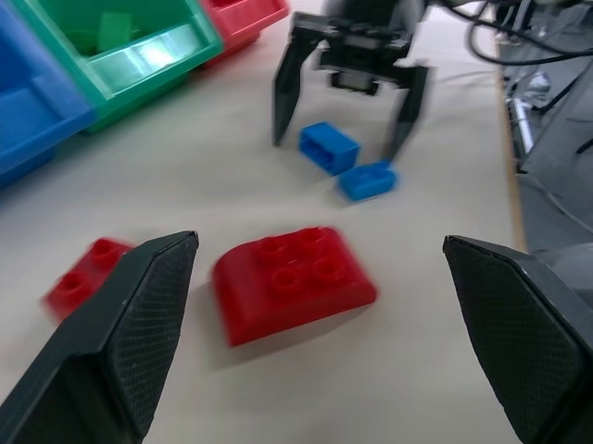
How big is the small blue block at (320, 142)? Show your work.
Real size ≈ 3.6 cm
Opposite edges: (302, 130), (353, 165)
Size in the image = √((353 - 302)² + (165 - 130)²) = 62 px
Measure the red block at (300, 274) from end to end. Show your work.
Real size ≈ 5.4 cm
Opposite edges: (217, 301), (355, 258)
Size in the image = √((355 - 217)² + (301 - 258)²) = 145 px
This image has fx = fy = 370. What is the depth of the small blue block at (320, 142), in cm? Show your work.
Distance = focal length · real size / size in the image = 370 · 3.6 / 62 = 21.5 cm
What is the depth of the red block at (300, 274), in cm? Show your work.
Distance = focal length · real size / size in the image = 370 · 5.4 / 145 = 13.8 cm
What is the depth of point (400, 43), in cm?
20.7
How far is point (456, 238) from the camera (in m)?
0.099
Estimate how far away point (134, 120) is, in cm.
23.0
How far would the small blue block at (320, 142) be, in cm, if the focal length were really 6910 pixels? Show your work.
Distance = focal length · real size / size in the image = 6910 · 3.6 / 62 = 401.2 cm
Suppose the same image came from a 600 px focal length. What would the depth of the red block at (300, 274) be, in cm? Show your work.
Distance = focal length · real size / size in the image = 600 · 5.4 / 145 = 22.3 cm
